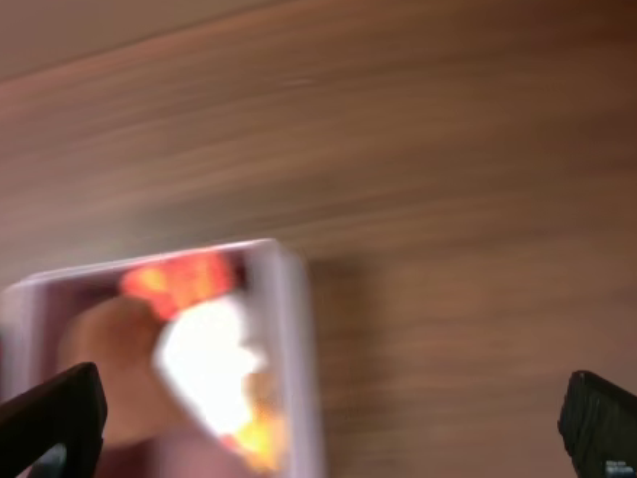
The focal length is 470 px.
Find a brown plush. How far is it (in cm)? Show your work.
Pixel: (111, 334)
Opposite edges: (100, 303), (137, 442)
Span in the image = √((137 − 100)² + (442 − 303)²) = 144 px
Actual span ≈ 10.0 cm
Depth = focal length × actual span / span in the image = 470 × 10.0 / 144 = 32.6 cm
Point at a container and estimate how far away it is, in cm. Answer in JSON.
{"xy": [52, 295], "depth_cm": 35.8}
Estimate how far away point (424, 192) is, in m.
0.398
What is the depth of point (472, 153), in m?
0.399
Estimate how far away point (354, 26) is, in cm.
45.0
